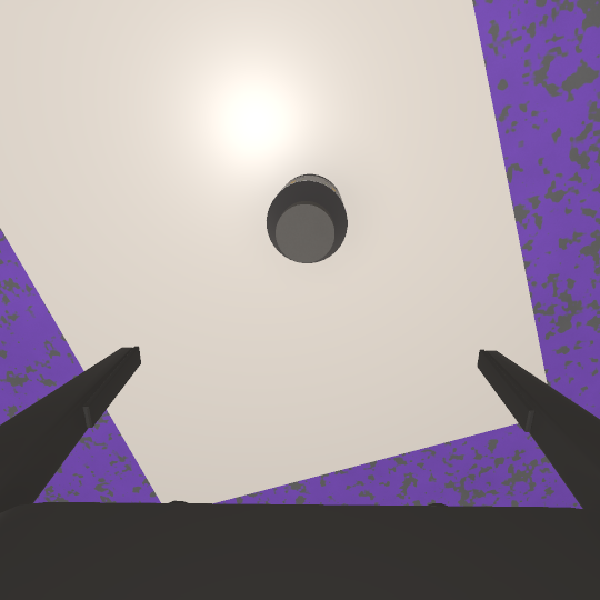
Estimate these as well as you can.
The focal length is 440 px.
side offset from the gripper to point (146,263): 0.123 m left
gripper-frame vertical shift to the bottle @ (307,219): 0.027 m up
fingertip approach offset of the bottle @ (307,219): 0.095 m
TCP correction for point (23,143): 0.197 m left and 0.062 m up
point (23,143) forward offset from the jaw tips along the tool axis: 0.195 m
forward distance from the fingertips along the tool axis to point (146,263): 0.193 m
